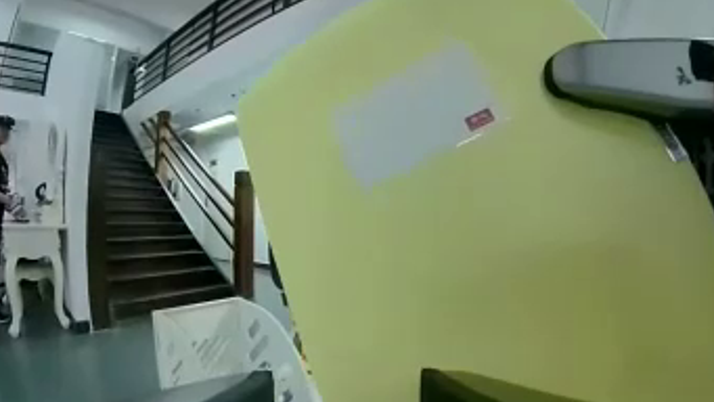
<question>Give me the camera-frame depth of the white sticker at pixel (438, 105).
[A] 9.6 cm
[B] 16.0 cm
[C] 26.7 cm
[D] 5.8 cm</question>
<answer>[B] 16.0 cm</answer>
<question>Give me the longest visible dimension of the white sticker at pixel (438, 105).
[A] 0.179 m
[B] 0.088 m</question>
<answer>[B] 0.088 m</answer>
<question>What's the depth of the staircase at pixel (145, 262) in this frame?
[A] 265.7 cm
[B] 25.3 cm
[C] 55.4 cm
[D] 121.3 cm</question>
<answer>[A] 265.7 cm</answer>
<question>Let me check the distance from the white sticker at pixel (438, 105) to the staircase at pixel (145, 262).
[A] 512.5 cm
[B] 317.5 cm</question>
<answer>[B] 317.5 cm</answer>
